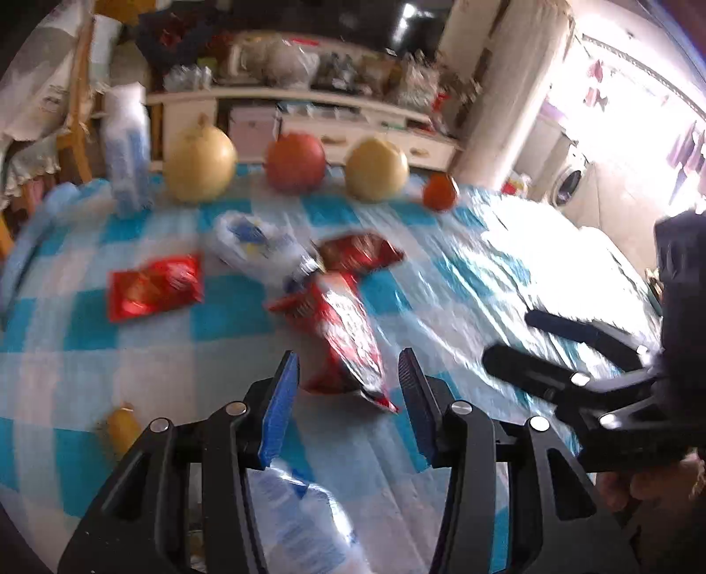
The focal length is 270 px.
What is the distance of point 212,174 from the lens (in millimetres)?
220

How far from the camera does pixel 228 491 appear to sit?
4.4cm

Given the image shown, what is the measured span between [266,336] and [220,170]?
172mm

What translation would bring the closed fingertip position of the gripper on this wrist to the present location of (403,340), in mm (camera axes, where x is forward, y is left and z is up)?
(62, -40, -3)

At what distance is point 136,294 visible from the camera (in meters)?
0.134

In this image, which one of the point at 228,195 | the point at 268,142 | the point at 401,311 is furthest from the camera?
the point at 268,142

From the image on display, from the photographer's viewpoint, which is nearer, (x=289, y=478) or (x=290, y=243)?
(x=289, y=478)

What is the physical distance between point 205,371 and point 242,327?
1.52 inches

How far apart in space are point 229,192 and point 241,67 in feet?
3.485

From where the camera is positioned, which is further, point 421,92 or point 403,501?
point 421,92

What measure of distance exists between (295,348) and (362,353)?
1.95 inches

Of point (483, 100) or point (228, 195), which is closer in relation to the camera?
point (228, 195)

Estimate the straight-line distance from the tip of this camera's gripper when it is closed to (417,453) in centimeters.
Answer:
7.6

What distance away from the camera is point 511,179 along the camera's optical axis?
69.46 inches

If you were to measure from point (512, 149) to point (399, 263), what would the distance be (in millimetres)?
1776

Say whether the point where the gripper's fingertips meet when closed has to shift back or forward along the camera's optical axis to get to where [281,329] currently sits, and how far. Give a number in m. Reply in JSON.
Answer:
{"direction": "forward", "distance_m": 0.043}

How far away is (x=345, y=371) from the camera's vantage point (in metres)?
0.126

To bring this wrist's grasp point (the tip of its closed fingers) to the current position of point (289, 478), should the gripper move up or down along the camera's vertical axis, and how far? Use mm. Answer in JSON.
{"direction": "down", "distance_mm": 59}

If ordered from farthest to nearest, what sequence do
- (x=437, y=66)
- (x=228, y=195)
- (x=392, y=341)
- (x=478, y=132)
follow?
(x=478, y=132)
(x=437, y=66)
(x=228, y=195)
(x=392, y=341)

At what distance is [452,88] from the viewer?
4.197 ft

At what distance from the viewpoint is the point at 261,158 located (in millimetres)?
1106

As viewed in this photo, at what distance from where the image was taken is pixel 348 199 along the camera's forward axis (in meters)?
0.314

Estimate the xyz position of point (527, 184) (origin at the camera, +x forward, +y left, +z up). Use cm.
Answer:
(177.4, -148.7, 86.1)

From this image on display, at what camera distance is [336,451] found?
0.129 m

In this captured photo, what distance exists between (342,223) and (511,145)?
175.8 centimetres

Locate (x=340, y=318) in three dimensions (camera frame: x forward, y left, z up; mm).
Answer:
(145, 4, -16)

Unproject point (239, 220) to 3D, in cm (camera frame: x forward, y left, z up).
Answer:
(21.0, 9.2, 5.7)
